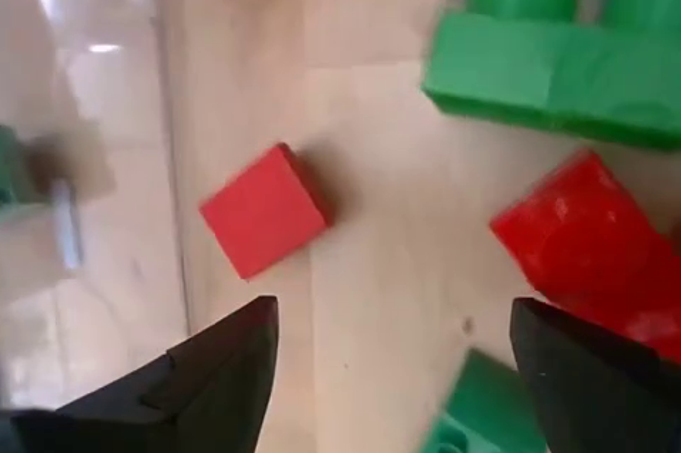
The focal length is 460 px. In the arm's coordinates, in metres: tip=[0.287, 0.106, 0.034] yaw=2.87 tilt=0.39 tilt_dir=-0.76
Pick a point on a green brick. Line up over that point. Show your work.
Green brick: at (593, 76)
Going straight down, the gripper lands at: (434, 279)
Error right in the image ≈ 0.039 m
Error up in the image ≈ 0.055 m
Image right, in the arm's axes = (cos(yaw), sin(yaw)) = (cos(2.87), sin(2.87)) = (-0.963, 0.268)
Image up, in the arm's axes = (-sin(yaw), cos(yaw)) = (-0.268, -0.963)
Move = error right × image right + error up × image up = 0.039 × (-0.963, 0.268) + 0.055 × (-0.268, -0.963) = (-0.052, -0.043) m
New position = tip + move = (0.287, 0.106) + (-0.052, -0.043) = (0.235, 0.063) m
Distance to move = √((-0.052)² + (-0.043)²) = 0.067 m
Lined up to begin with (within 0.02 m)? 0.067 ≥ 0.02, so no
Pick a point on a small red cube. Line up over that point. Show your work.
Small red cube: at (264, 210)
Going straight down, the gripper lands at: (434, 279)
Error right in the image ≈ -0.050 m
Error up in the image ≈ 0.023 m
Image right, in the arm's axes = (cos(yaw), sin(yaw)) = (cos(2.87), sin(2.87)) = (-0.963, 0.268)
Image up, in the arm's axes = (-sin(yaw), cos(yaw)) = (-0.268, -0.963)
Move = error right × image right + error up × image up = -0.050 × (-0.963, 0.268) + 0.023 × (-0.268, -0.963) = (0.042, -0.036) m
New position = tip + move = (0.287, 0.106) + (0.042, -0.036) = (0.329, 0.070) m
Distance to move = √(0.042² + (-0.036)²) = 0.055 m
Lined up to begin with (within 0.02 m)? 0.055 ≥ 0.02, so no
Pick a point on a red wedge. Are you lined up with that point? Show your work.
Red wedge: at (610, 268)
Going straight down, the gripper lands at: (434, 279)
Error right in the image ≈ 0.046 m
Error up in the image ≈ 0.013 m
Image right, in the arm's axes = (cos(yaw), sin(yaw)) = (cos(2.87), sin(2.87)) = (-0.963, 0.268)
Image up, in the arm's axes = (-sin(yaw), cos(yaw)) = (-0.268, -0.963)
Move = error right × image right + error up × image up = 0.046 × (-0.963, 0.268) + 0.013 × (-0.268, -0.963) = (-0.048, 0.000) m
New position = tip + move = (0.287, 0.106) + (-0.048, 0.000) = (0.239, 0.106) m
Distance to move = √((-0.048)² + 0.000²) = 0.048 m
Lined up (within 0.02 m)? 0.048 ≥ 0.02, so no
